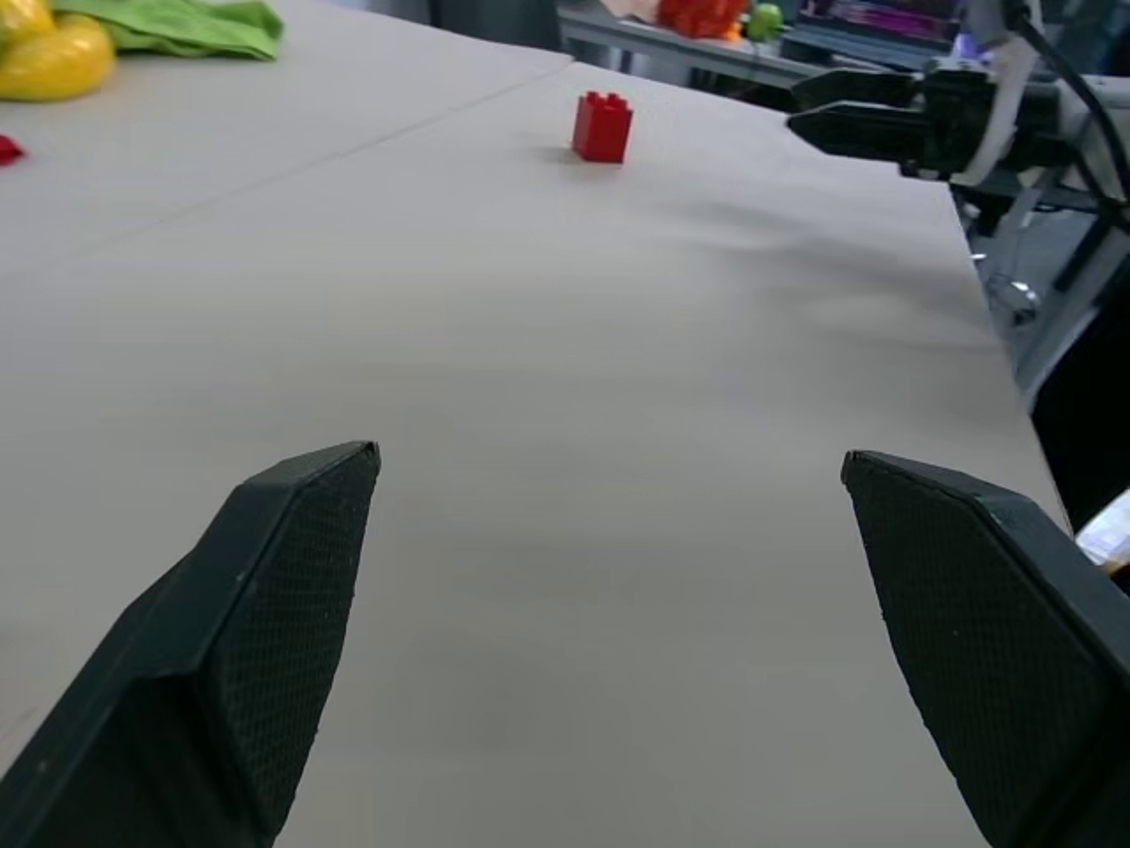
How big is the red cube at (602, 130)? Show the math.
Real size ~ 4.4 cm
Edge pixels: (598, 160), (607, 94)
Size in pixels = sqrt((607 - 598)**2 + (160 - 94)**2) = 67 px
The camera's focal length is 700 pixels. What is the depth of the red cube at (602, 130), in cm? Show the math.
Distance = focal length * real size / size in pixels = 700 * 4.4 / 67 = 46.0 cm
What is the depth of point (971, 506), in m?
0.075
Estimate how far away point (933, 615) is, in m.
0.078
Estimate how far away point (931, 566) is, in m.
0.080
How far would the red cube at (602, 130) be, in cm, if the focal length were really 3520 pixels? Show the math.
Distance = focal length * real size / size in pixels = 3520 * 4.4 / 67 = 231.2 cm
